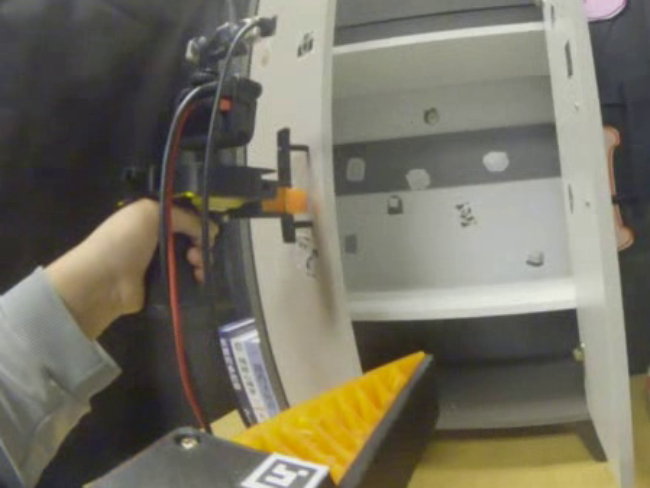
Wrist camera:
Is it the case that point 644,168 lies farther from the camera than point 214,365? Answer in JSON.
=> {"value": false}
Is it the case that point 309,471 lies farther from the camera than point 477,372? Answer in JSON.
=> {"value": false}
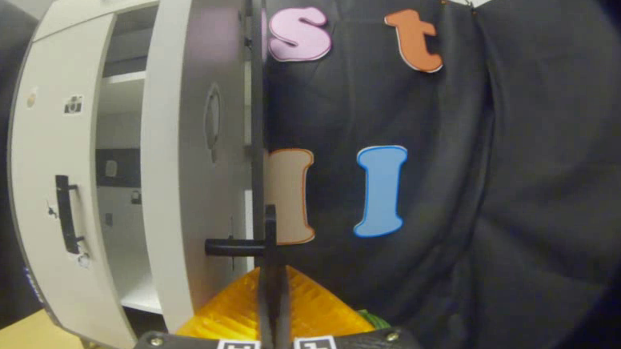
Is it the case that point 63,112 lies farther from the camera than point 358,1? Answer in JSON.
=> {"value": false}
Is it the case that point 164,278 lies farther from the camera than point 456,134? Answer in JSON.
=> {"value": false}
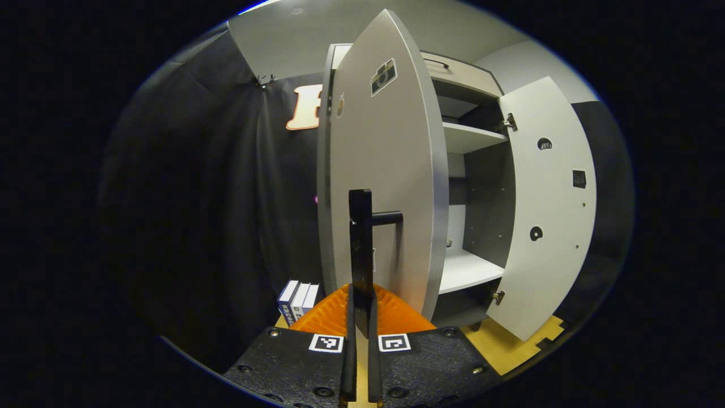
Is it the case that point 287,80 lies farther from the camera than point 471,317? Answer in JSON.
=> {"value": true}
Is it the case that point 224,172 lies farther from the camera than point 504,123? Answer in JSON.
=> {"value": true}
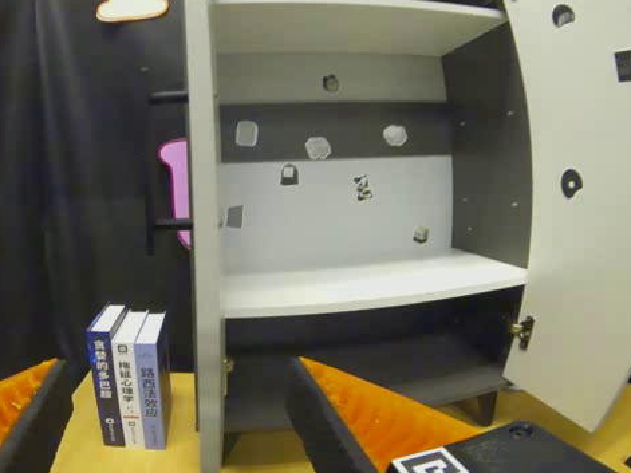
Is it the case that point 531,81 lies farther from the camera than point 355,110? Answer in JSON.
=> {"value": false}
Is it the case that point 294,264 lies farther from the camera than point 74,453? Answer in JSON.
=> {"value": true}
